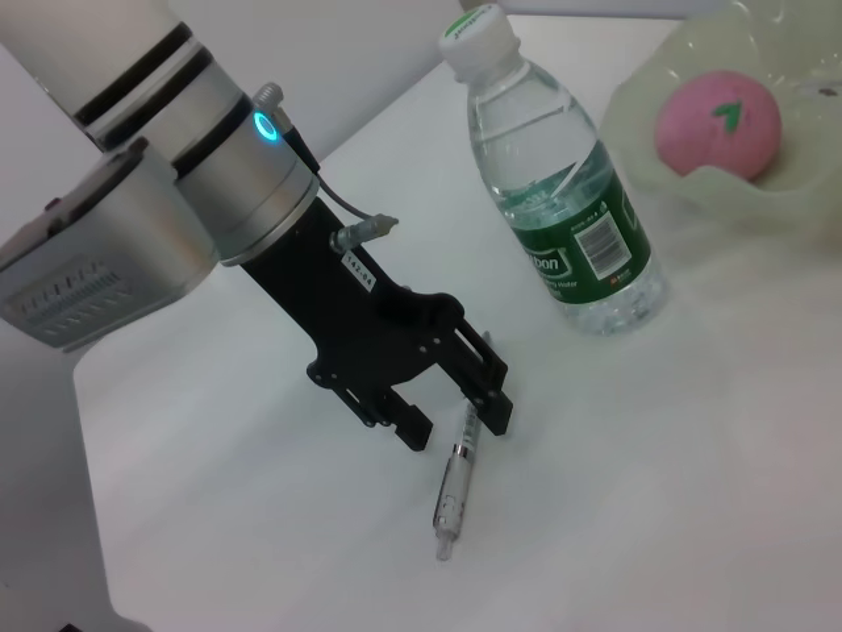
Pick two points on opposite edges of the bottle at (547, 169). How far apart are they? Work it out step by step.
Physical span ≈ 5.9 cm
Edge pixels: (492, 199), (601, 142)
Span in pixels = √((601 - 492)² + (199 - 142)²) = 123 px
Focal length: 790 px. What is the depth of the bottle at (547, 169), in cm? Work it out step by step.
Distance = focal length × physical span / span in pixels = 790 × 5.9 / 123 = 37.9 cm
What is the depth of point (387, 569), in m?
0.400
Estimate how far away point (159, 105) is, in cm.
28.4
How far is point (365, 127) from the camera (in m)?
0.867
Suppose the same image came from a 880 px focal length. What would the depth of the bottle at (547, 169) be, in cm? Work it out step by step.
Distance = focal length × physical span / span in pixels = 880 × 5.9 / 123 = 42.2 cm
